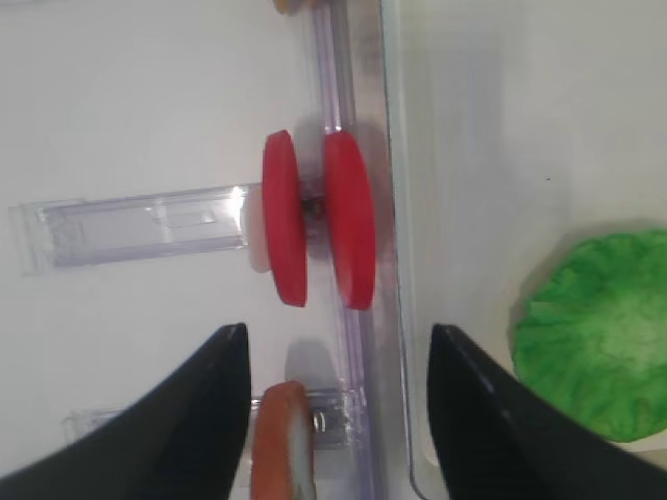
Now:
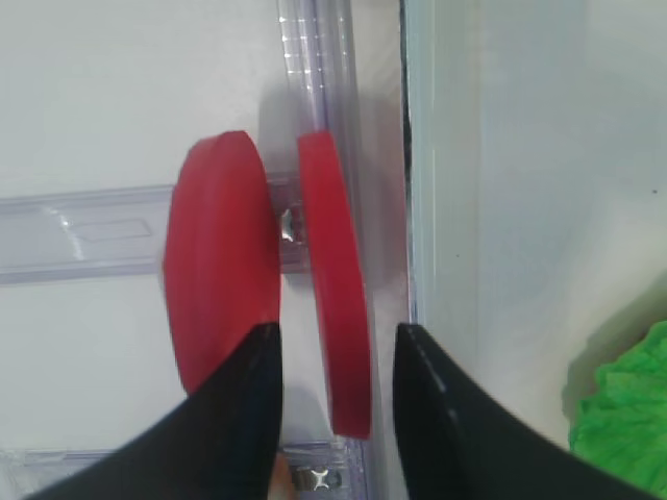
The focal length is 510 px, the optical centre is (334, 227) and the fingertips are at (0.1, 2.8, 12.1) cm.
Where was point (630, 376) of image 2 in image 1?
[547, 305]
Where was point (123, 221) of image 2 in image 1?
[198, 212]
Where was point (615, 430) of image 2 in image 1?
[543, 349]
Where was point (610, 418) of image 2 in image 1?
[538, 339]
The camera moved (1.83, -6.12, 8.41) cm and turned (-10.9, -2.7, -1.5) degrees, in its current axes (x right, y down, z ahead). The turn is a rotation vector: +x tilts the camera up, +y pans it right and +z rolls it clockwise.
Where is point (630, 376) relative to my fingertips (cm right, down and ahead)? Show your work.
In image 1: (547, 305)
Lens distortion: small
Corrected for the turn = (547, 305) rotated by (10.9, 2.7, 1.5) degrees = (572, 214)
Parallax in y = 214 - 376 = -162 px
Pixels from centre = 214 - 227 = -13 px
Depth = (focal length * move down - pixels from centre * move ahead) / parallax = (510 * (-6.12) - (-13) * 8.41) / (-162) = (-3121.2 - (-109.33)) / (-162) = -3011.87 / (-162) = 18.6 cm
Right of the camera = (x - centre x) * depth / focal length = (630 - 334) * 18.6 / 510 = 10.8 cm
Down from the camera = (y - centre y) * depth / focal length = (376 - 227) * 18.6 / 510 = 5.4 cm
Offset = (right, down, depth) - fingertips = (10.8, 5.4, 18.6) - (0.1, 2.8, 12.1) = (10.7, 2.6, 6.5) cm
Between the fingers? no
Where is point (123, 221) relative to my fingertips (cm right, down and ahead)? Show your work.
In image 1: (198, 212)
Lens distortion: small
Corrected for the turn = (198, 212) rotated by (10.9, 2.7, 1.5) degrees = (222, 111)
Parallax in y = 111 - 221 = -110 px
Pixels from centre = 111 - 227 = -116 px
Depth = (focal length * move down - pixels from centre * move ahead) / parallax = (510 * (-6.12) - (-116) * 8.41) / (-110) = (-3121.2 - (-975.56)) / (-110) = -2145.64 / (-110) = 19.5 cm
Right of the camera = (x - centre x) * depth / focal length = (123 - 334) * 19.5 / 510 = -8.1 cm
Down from the camera = (y - centre y) * depth / focal length = (221 - 227) * 19.5 / 510 = -0.2 cm
Offset = (right, down, depth) - fingertips = (-8.1, -0.2, 19.5) - (0.1, 2.8, 12.1) = (-8.2, -3.0, 7.4) cm
Between the fingers? no
